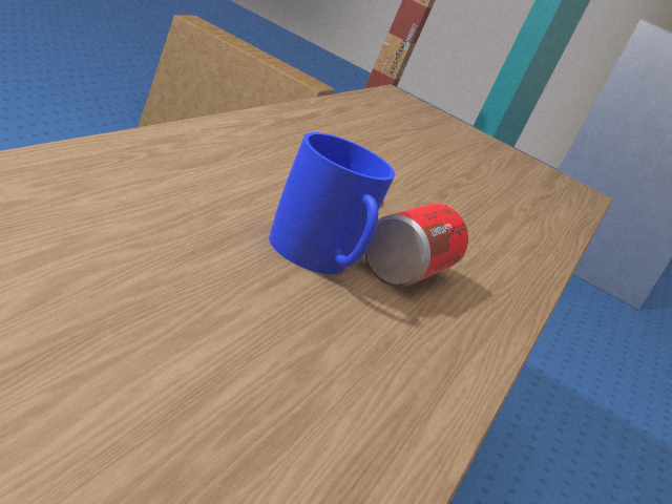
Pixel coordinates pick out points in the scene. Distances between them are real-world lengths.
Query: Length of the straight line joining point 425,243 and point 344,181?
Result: ~4.4 inches
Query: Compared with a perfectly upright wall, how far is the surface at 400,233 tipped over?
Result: ~0 deg
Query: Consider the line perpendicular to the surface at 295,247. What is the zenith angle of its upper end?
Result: ~84 deg
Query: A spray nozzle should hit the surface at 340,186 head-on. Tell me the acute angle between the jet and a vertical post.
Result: ~89 deg
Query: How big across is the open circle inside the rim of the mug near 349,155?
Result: ~3.4 inches
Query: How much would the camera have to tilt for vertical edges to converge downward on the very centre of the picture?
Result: ~67 deg
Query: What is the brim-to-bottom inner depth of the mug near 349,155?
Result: ~4.0 inches
